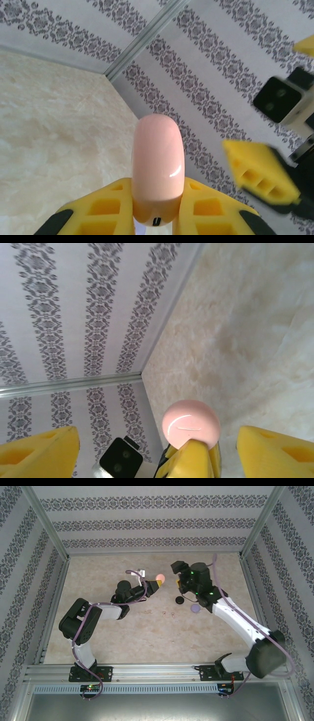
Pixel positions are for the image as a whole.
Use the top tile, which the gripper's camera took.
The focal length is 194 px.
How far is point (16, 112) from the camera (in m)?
0.307
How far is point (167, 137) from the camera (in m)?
0.074
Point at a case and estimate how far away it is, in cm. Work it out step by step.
Position in the image: (158, 156)
Opposite edges: (132, 169), (184, 169)
Size in the image = 184 - 132 = 52 px
Real size ≈ 2.0 cm
Distance = focal length · real size / size in the image = 194 · 2.0 / 52 = 7.5 cm
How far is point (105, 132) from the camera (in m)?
0.462
